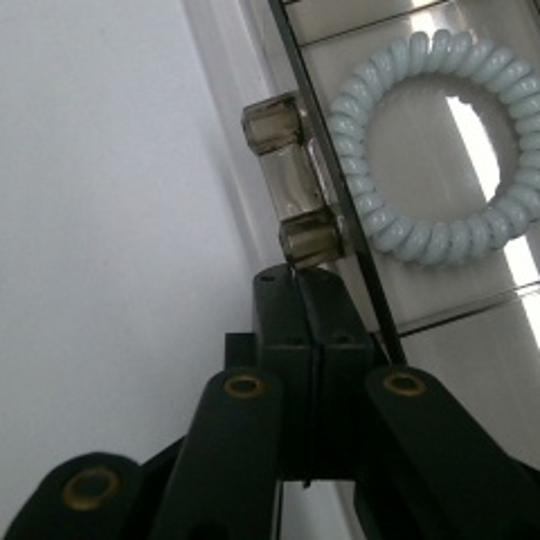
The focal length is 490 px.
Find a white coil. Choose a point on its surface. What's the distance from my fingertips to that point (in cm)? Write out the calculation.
Where the fingertips would meet: at (289, 307), depth ≈ 11.2 cm
White coil: at (455, 241), depth ≈ 10.9 cm
Forward = object depth - fingertip depth = 10.9 - 11.2 = -0.3 cm
Right of the fingertips ≈ 3.7 cm
Down from the fingertips ≈ -1.5 cm
Total distance = √(forward² + right² + down²) = √((-0.3)² + 3.7² + (-1.5)²) = 4.0 cm
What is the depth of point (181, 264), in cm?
11.2
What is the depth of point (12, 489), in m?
0.107
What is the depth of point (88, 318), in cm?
11.1
